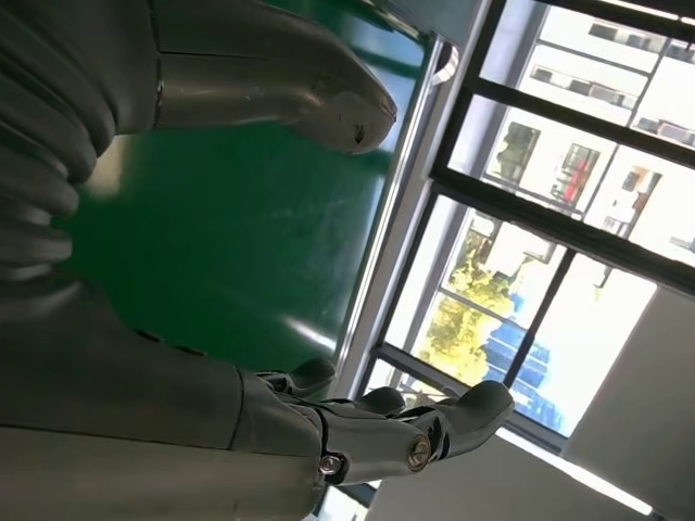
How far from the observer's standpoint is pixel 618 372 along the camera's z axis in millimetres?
2746

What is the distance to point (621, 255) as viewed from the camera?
268.6cm

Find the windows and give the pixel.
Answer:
(622, 185)

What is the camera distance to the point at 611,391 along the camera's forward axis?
277.7cm

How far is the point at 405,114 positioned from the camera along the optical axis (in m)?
0.79

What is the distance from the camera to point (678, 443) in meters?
2.63

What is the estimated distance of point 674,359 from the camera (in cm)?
258.6

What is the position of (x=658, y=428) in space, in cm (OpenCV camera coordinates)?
(189.9, 102.5, 267.0)

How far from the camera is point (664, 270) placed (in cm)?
258.0

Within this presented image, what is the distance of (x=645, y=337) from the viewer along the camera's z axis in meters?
2.65
